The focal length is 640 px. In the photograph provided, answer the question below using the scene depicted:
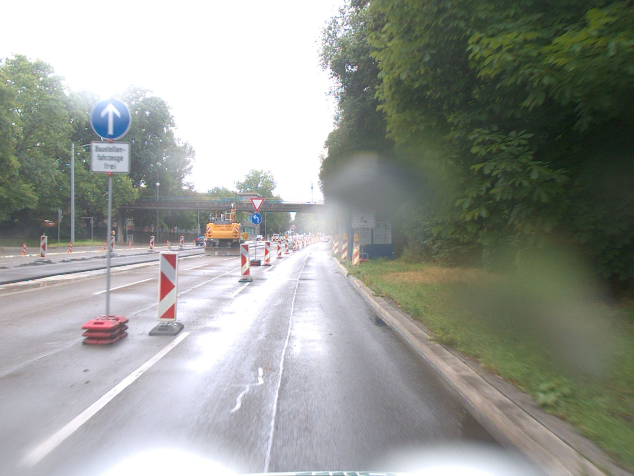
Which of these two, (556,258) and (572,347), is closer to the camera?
(572,347)

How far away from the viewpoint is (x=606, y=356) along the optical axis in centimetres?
686

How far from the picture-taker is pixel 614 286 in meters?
11.6

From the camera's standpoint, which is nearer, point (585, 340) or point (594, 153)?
point (585, 340)

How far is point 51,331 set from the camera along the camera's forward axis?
9586 millimetres

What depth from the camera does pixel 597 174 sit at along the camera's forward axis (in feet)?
33.8

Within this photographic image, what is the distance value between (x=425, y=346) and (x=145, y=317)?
581cm

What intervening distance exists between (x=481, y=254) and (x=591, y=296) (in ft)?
41.6

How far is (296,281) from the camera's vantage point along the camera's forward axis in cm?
2306

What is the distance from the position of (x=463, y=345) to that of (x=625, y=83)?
3690 millimetres

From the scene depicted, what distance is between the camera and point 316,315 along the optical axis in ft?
42.6

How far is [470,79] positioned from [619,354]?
196 inches

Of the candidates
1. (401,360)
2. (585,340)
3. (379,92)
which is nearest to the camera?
(585,340)

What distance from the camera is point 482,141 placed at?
374 inches

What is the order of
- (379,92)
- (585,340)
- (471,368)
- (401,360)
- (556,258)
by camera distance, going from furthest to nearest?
1. (379,92)
2. (556,258)
3. (401,360)
4. (585,340)
5. (471,368)

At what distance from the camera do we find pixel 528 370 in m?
6.29

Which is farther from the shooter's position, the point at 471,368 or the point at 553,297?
the point at 553,297

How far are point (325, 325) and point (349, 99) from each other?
1469 inches

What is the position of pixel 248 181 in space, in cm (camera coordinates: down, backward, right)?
(-284, -3411, -365)

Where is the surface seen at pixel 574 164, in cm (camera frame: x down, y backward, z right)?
(-120, -1093, 439)

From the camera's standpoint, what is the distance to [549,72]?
26.3 feet

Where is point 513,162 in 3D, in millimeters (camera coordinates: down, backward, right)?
(-1209, -10711, 3290)

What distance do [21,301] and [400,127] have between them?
942 centimetres
